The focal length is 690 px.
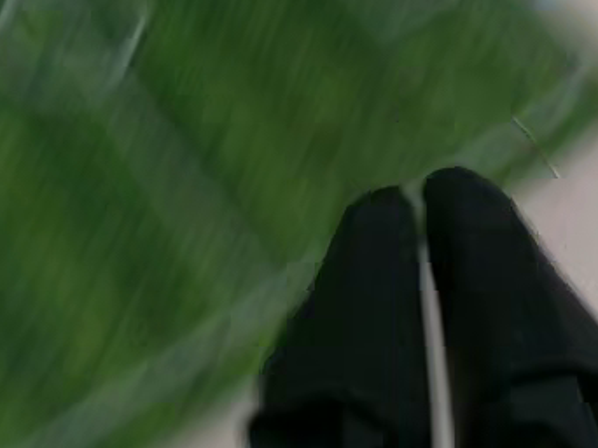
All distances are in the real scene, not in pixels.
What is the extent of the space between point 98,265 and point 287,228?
4.3cm

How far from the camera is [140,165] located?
0.17 metres

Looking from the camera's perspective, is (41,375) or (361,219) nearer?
(361,219)

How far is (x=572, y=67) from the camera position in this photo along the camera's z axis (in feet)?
0.62

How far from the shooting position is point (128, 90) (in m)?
0.18

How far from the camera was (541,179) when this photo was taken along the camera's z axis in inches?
6.85

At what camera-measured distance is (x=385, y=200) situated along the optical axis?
3.40 inches

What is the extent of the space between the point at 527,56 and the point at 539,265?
137 mm

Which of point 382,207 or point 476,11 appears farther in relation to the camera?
point 476,11

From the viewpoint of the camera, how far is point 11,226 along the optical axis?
0.544 feet

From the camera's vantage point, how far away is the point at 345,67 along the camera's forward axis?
0.617 ft

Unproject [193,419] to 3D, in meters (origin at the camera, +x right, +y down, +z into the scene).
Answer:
(-0.021, 0.039, 0.149)

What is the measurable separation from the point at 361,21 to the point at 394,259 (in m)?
0.14

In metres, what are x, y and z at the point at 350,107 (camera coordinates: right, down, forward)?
(0.014, -0.031, 0.182)

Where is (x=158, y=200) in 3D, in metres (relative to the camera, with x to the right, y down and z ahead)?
(-0.033, -0.006, 0.169)

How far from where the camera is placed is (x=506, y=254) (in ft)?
0.24

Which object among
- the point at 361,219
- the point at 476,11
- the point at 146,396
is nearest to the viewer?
the point at 361,219

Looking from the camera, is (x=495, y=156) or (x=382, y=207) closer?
(x=382, y=207)

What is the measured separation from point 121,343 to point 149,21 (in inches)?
3.51

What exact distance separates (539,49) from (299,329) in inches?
6.05

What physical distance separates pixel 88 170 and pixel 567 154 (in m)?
0.12

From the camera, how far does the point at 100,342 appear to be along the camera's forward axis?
0.509 feet

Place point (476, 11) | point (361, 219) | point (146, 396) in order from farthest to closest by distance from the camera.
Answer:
1. point (476, 11)
2. point (146, 396)
3. point (361, 219)
